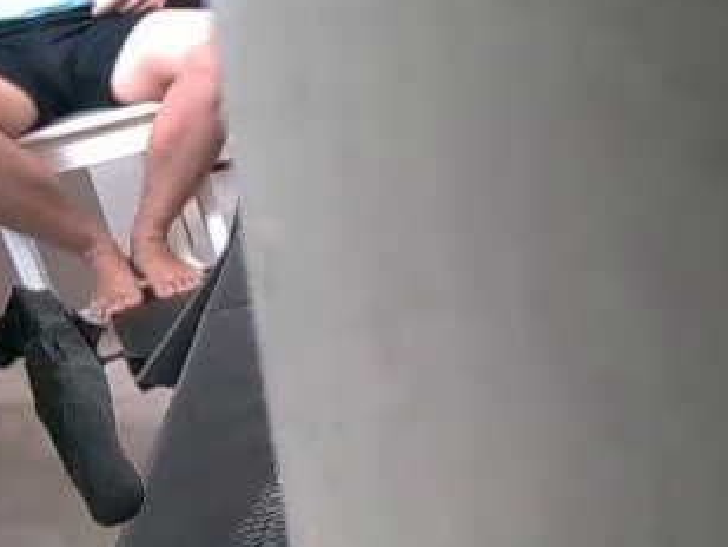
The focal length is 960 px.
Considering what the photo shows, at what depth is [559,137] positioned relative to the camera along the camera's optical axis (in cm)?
4.2

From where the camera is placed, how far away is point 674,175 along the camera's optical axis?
0.041 m

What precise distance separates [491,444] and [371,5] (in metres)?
0.022

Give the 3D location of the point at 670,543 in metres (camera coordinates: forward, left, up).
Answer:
(0.047, -0.016, -0.014)

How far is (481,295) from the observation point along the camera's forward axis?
0.047 m

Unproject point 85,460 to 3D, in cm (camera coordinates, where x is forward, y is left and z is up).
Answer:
(27.2, 7.4, -5.1)

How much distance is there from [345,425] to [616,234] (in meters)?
0.021

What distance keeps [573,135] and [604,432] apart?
0.58 inches

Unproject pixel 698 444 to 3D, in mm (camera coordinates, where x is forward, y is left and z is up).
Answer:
(45, -16, -8)

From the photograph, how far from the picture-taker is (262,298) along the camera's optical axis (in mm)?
60

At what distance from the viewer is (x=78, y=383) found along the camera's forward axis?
0.908ft

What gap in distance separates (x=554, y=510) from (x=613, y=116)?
21 millimetres

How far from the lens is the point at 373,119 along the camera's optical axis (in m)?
0.047

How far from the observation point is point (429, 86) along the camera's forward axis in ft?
0.146

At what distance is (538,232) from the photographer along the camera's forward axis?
0.044 metres

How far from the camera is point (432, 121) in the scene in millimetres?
45
